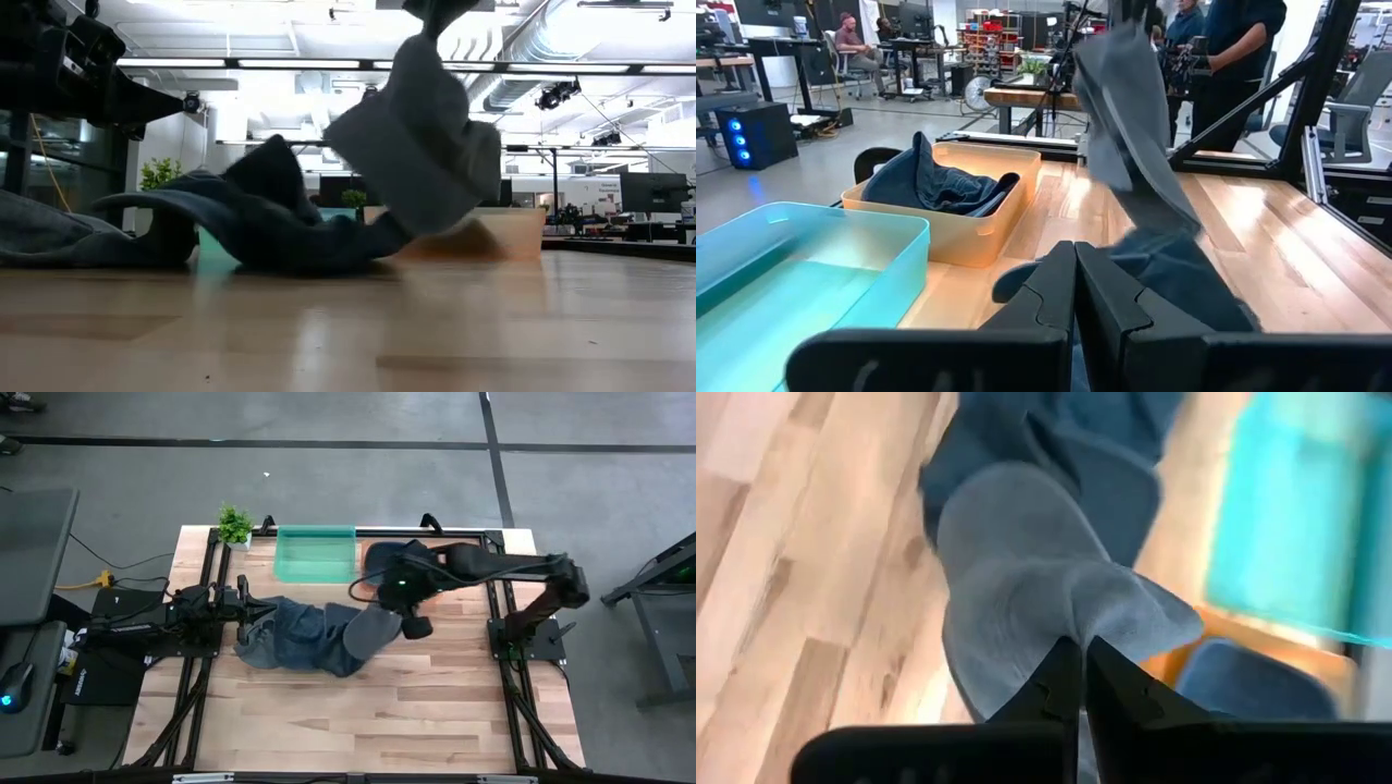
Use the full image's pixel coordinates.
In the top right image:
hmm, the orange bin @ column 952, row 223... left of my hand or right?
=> left
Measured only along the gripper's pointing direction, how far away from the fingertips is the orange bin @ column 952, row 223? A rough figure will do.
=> around 10 inches
